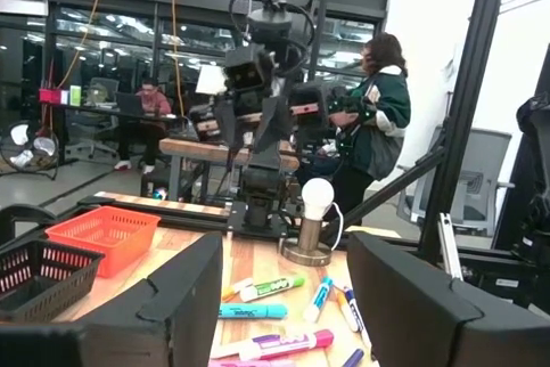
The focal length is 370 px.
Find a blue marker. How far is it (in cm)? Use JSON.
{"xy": [350, 366], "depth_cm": 40.0}
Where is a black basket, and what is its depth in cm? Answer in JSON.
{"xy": [21, 285], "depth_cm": 47.7}
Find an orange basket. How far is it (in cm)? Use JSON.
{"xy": [112, 231], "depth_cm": 66.0}
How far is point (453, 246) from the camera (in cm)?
70.4
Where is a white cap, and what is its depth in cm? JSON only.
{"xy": [317, 194], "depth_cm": 67.4}
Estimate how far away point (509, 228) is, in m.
2.515
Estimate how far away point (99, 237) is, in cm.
64.1
